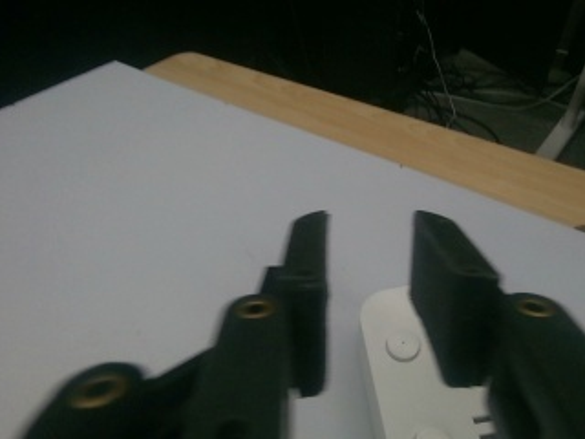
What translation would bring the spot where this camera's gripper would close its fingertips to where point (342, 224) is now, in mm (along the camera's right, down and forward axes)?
(16, -5, 159)

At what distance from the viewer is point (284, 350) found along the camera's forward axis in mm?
63

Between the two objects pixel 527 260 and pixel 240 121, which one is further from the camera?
pixel 240 121

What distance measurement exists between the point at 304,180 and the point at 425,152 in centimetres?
12.0

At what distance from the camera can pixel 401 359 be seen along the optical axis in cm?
16.5

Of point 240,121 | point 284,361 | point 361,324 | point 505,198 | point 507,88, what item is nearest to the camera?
point 284,361

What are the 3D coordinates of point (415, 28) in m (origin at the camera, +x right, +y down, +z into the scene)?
(0.563, -0.871, 1.759)

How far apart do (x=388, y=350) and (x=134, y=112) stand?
0.356 m

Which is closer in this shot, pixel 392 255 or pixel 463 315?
pixel 463 315

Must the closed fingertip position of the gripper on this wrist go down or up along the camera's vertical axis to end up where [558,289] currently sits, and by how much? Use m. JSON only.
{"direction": "down", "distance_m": 0.032}

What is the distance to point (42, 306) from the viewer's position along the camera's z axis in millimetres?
251

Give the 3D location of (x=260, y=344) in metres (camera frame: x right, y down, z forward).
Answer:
(-0.005, 0.020, 0.064)

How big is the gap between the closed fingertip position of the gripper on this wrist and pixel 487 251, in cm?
16.4

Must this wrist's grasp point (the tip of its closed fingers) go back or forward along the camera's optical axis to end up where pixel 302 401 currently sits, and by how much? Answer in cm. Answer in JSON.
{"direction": "forward", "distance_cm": 8.0}

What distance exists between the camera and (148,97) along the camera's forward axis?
0.434 m

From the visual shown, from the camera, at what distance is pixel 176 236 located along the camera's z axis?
0.281m

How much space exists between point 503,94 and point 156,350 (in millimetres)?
1826

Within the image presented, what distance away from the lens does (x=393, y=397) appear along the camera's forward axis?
0.510ft

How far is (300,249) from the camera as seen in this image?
8.8cm

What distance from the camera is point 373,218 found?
0.271 m

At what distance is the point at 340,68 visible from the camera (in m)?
1.533

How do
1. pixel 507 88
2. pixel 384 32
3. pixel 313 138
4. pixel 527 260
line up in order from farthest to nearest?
pixel 507 88
pixel 384 32
pixel 313 138
pixel 527 260

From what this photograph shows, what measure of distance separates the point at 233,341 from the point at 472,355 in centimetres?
4.4

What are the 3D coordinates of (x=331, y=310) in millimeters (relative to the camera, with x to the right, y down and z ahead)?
(23, 51, 224)

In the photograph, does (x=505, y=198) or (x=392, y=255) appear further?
(x=505, y=198)

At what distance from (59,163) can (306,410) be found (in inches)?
11.95

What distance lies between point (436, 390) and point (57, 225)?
0.278 meters
